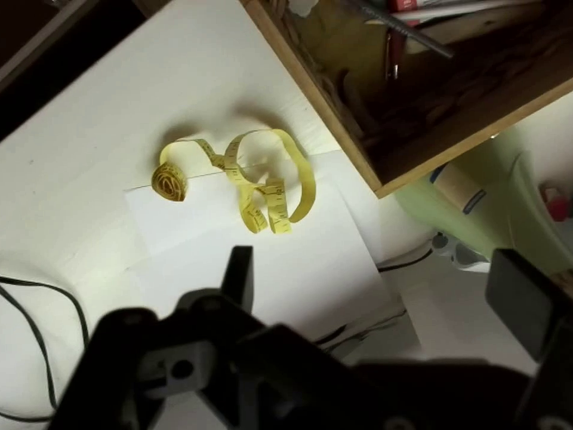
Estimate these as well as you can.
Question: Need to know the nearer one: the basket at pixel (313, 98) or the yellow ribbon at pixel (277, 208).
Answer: The basket

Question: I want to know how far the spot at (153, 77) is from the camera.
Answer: 42.0 cm

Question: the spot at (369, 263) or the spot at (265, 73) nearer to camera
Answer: The spot at (265, 73)

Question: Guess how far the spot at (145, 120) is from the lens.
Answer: 44.3 cm

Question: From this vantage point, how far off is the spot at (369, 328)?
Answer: 59.5 cm

